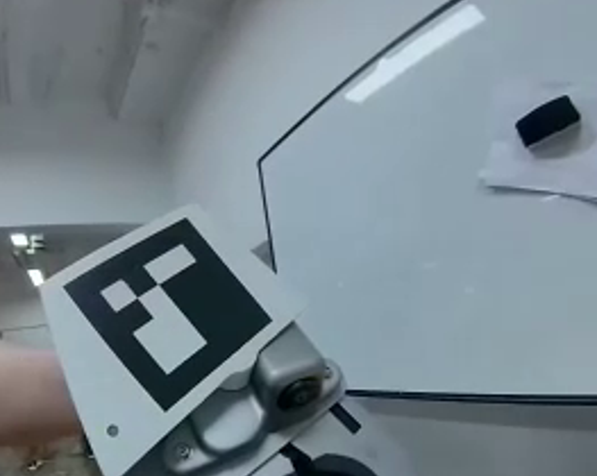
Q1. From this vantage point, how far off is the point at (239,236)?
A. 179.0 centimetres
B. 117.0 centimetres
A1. A.

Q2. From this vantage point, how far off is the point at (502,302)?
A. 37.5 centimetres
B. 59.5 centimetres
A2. B.

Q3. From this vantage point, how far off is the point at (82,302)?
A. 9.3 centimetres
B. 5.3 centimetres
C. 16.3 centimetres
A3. A.

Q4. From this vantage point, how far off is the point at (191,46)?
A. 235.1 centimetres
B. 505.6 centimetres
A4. A.

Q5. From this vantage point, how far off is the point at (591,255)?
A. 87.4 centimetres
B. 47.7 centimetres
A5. B.

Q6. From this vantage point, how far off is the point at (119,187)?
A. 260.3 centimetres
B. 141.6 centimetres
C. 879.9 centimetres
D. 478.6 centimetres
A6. A.

